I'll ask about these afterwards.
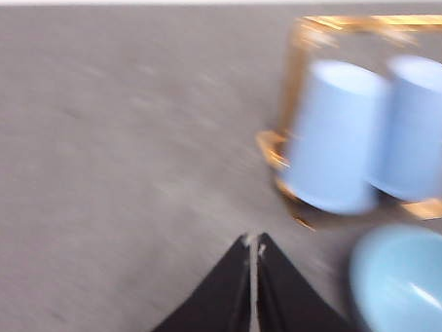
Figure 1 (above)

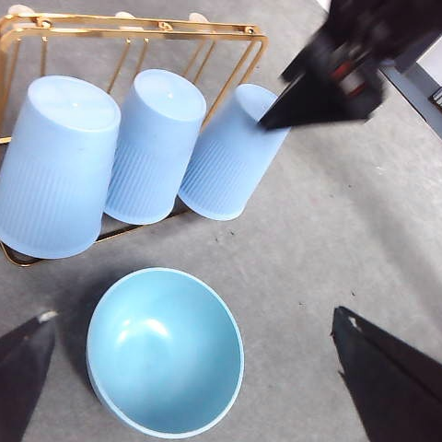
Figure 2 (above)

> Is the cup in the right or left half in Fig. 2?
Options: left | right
left
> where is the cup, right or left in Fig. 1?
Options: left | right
right
